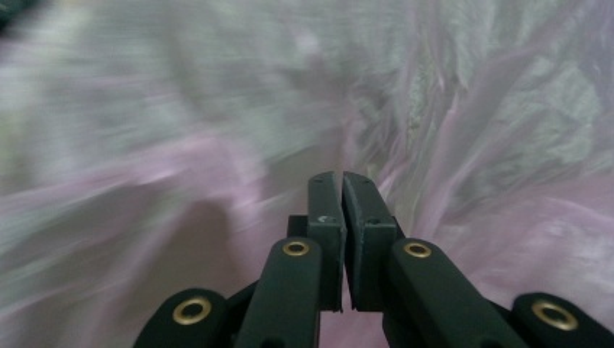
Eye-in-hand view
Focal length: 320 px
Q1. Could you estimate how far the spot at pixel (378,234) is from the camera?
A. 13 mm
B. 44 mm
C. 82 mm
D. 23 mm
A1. C. 82 mm

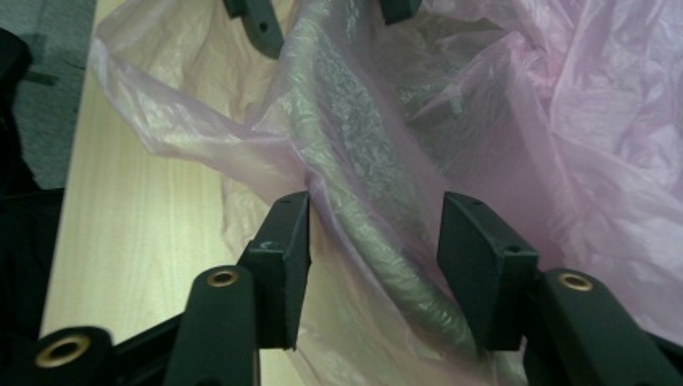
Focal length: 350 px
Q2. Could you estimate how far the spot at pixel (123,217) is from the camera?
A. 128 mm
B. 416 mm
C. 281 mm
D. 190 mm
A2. C. 281 mm

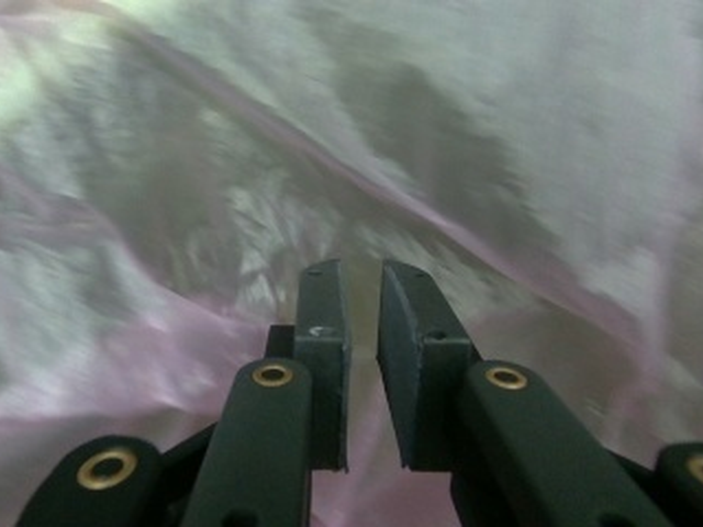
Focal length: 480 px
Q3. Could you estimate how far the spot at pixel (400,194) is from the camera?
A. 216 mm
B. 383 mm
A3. A. 216 mm

